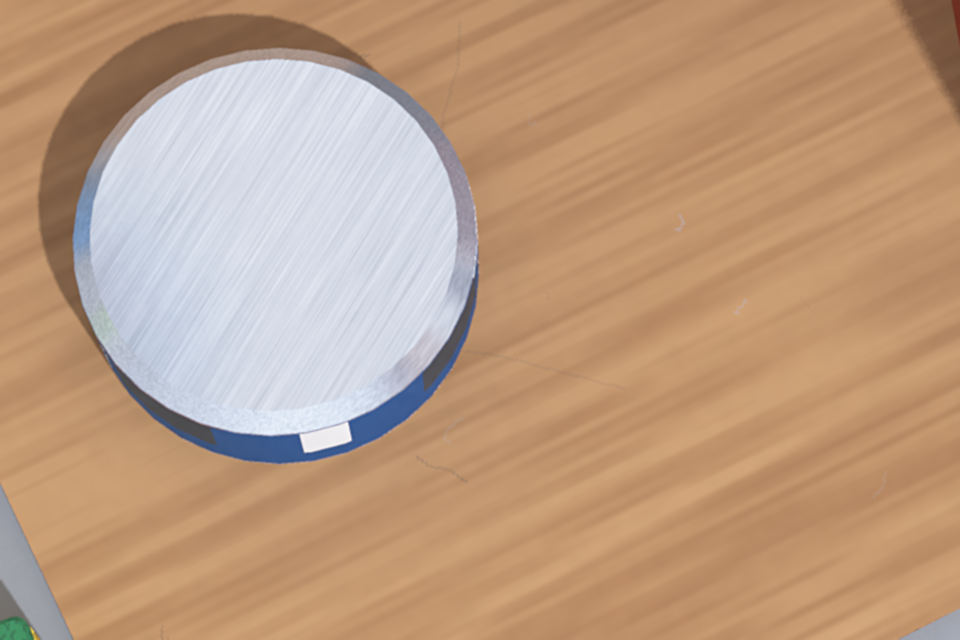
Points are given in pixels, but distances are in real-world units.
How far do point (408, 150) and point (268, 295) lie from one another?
0.043 metres

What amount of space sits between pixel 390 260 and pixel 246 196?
0.033m

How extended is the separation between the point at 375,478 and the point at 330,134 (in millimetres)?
75

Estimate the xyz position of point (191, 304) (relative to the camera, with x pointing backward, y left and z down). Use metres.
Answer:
(-0.679, 0.060, -0.003)

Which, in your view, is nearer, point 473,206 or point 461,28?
point 473,206

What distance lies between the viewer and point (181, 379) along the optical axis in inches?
26.56

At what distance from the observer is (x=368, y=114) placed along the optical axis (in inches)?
27.15

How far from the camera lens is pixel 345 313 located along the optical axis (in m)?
0.678

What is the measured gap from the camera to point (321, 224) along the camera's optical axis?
683 mm

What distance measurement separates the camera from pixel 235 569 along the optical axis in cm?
69.9

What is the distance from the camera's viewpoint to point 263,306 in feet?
2.226

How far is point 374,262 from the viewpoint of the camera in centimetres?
68.1

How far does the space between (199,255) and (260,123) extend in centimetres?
3.2

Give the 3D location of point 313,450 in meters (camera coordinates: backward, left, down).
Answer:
(-0.691, 0.035, 0.028)

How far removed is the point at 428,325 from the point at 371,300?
1.3 cm

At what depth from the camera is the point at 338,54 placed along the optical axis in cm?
73.1

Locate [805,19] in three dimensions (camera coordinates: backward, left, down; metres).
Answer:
(-0.732, -0.073, -0.067)

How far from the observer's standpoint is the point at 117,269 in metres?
0.681

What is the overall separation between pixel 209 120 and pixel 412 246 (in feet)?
0.168
